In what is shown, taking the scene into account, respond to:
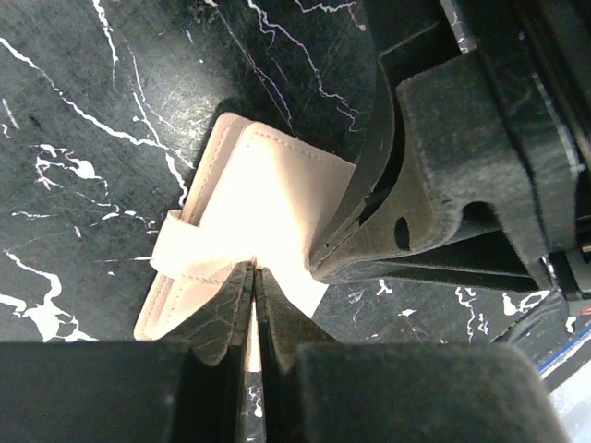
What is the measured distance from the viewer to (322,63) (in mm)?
152

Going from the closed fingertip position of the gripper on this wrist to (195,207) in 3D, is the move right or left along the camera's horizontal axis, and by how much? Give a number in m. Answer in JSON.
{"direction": "left", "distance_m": 0.022}

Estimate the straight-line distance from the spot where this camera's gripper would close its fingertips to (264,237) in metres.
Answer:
0.016

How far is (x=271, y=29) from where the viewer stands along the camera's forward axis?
138 mm

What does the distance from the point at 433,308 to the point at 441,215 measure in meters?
0.215

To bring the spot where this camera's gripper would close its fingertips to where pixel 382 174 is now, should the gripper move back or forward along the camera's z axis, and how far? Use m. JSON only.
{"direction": "back", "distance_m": 0.043}

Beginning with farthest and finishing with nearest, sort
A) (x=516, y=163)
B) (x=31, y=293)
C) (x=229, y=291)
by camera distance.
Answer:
(x=31, y=293) > (x=229, y=291) > (x=516, y=163)

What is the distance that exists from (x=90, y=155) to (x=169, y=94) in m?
0.034

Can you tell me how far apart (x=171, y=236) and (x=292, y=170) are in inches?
2.02

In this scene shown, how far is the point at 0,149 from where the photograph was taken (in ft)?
0.378

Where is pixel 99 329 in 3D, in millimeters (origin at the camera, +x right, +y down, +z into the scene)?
(-82, 45, 158)

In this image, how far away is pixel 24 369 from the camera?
30 mm

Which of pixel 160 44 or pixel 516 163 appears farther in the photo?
pixel 160 44

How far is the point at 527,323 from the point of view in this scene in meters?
0.326

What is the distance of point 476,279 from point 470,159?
9.2 cm

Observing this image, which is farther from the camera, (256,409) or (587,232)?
(256,409)

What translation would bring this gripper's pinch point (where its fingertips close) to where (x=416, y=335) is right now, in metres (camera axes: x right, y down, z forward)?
(0.093, 0.054, 0.115)

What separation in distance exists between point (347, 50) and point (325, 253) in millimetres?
77

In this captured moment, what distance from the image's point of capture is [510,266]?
11.6cm

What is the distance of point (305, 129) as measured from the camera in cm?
16.1

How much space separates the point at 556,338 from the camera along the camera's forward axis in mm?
363

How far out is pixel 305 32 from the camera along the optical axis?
0.144m

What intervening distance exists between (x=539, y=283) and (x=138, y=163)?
130 mm

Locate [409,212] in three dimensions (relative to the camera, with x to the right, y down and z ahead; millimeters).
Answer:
(24, -2, 89)

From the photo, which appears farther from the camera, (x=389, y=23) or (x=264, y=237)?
(x=264, y=237)

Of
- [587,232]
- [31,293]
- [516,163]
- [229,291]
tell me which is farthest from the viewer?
[31,293]

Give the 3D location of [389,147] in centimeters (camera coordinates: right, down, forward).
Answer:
(2.2, -1.7, 9.5)
